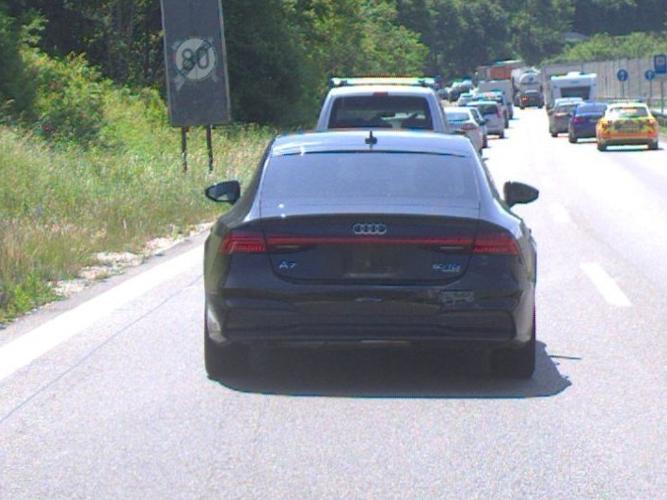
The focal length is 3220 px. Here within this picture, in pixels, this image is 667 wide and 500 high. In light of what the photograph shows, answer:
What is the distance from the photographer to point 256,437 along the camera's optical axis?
15.1m

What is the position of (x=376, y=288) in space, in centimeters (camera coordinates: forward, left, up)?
(1731, -23, -20)

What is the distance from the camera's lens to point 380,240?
17115 millimetres

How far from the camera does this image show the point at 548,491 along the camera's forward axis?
13.1m

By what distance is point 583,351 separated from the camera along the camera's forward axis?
20.5 m

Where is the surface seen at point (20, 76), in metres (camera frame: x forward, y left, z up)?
(59.47, 5.80, 3.19)

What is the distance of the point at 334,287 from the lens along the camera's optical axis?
17134 millimetres

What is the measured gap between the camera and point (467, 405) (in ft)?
55.1

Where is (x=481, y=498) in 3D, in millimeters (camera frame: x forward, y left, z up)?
(12873, -589, -983)

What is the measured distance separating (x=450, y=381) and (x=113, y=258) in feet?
46.5

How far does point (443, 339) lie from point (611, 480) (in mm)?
3726

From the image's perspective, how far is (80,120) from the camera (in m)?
60.7

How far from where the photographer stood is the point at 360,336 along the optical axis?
56.4ft

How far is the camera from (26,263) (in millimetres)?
28796
